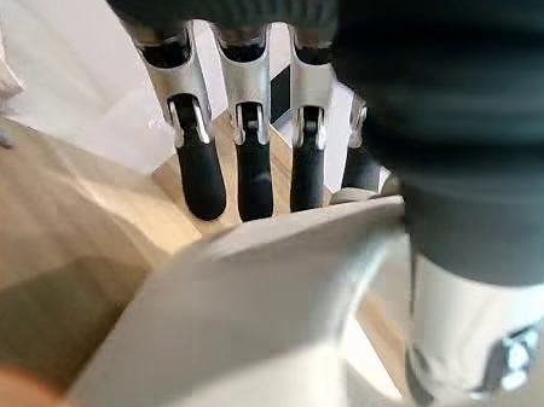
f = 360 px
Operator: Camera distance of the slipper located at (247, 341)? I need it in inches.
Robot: Approximately 2.6 inches.
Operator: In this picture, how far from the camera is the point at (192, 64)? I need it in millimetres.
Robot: Estimated at 117 millimetres.
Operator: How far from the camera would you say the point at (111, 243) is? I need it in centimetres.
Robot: About 10.9 centimetres.
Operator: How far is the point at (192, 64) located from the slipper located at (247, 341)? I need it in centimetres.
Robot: It comes to 8.9 centimetres.
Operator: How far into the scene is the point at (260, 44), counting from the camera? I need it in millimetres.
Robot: Depth: 95 millimetres.
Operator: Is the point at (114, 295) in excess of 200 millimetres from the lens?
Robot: No
